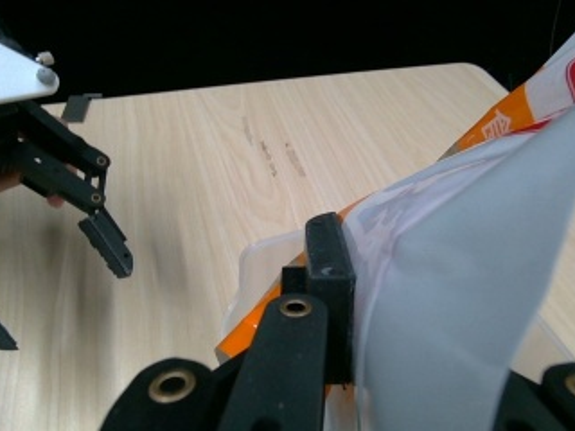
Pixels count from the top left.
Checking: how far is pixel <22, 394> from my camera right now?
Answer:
23.5cm
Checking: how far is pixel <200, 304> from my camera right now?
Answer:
28.0cm
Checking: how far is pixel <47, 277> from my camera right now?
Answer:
28.6cm
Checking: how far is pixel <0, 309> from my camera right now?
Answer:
26.8cm
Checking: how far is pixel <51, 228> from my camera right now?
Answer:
31.3cm
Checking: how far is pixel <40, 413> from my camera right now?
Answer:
22.9cm
